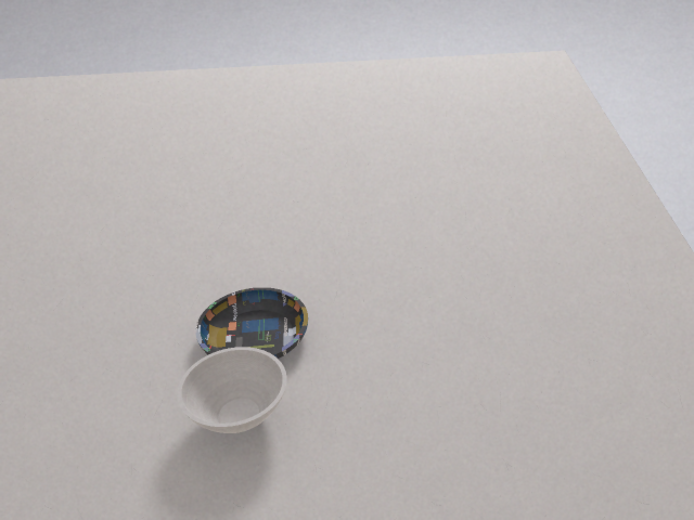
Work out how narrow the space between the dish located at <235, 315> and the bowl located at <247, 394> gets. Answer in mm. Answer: 13 mm
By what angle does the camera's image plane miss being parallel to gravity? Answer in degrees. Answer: 35 deg
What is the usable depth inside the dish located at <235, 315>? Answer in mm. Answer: 17 mm
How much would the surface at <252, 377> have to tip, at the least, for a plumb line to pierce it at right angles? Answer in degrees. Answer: 51 deg
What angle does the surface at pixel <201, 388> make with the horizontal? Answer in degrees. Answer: 55 deg
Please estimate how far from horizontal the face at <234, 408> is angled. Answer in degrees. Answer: 0 deg
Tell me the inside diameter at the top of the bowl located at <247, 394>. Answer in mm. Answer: 85 mm
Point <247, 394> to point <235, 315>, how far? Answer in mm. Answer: 120 mm
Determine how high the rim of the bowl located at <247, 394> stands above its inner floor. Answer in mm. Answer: 36 mm
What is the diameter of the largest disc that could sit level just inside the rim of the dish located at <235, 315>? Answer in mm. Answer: 102 mm
